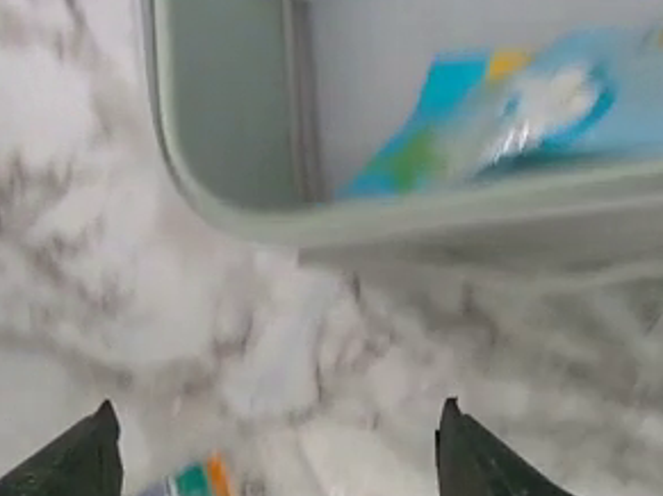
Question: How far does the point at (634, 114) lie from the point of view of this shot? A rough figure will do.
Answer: 19 cm

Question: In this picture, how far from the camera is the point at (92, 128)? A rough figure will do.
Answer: 35 cm

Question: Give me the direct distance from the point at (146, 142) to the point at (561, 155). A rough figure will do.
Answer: 19 cm

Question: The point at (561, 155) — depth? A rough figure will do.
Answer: 19 cm

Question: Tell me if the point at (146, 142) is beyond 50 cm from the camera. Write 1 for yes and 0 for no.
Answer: 0

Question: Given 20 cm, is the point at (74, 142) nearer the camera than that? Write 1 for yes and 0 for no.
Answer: 0

